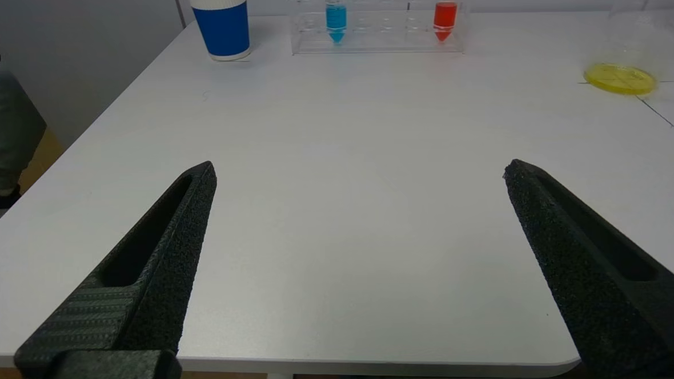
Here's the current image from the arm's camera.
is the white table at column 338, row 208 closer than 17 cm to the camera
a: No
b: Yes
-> a
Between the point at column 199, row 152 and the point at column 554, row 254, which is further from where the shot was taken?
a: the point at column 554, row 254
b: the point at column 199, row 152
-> b
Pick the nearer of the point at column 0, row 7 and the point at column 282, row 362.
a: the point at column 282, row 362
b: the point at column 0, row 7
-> a
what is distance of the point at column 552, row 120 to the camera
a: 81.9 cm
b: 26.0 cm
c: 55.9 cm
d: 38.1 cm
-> d
